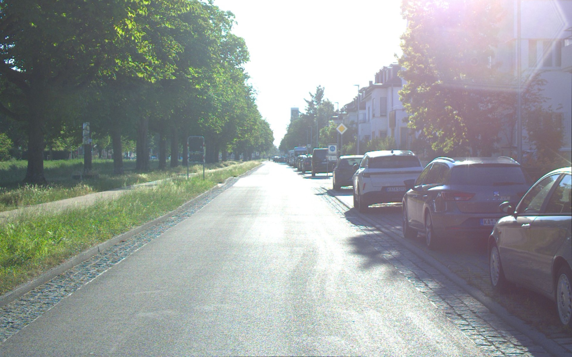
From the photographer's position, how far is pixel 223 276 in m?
12.1

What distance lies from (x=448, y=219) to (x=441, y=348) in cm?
717

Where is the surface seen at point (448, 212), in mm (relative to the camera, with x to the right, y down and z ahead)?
(2452, 555, 15248)

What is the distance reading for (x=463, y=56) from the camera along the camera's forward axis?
129 ft

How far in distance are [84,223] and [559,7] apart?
27.3 m

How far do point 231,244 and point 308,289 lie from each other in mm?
5215

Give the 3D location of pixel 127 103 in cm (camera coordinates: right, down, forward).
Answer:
(-784, -355, 5121)

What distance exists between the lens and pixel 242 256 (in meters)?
14.4

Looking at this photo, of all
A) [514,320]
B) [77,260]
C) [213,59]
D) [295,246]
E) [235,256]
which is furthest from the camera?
[213,59]

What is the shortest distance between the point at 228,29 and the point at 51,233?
4863cm

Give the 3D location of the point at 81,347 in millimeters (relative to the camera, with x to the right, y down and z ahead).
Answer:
(-1560, 1319, 7853)

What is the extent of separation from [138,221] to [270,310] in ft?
36.0

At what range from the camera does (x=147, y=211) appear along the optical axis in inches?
890

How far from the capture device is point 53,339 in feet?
26.9

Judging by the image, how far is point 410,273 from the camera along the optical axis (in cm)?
1286

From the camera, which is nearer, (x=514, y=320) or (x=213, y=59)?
(x=514, y=320)

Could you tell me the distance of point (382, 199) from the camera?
26.4 metres

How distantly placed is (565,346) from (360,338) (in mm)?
1633

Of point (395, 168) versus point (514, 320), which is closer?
point (514, 320)

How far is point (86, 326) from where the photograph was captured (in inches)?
346

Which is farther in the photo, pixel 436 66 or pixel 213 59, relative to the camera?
pixel 213 59

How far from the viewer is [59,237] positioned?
15317mm

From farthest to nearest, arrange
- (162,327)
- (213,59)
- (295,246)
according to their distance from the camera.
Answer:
1. (213,59)
2. (295,246)
3. (162,327)
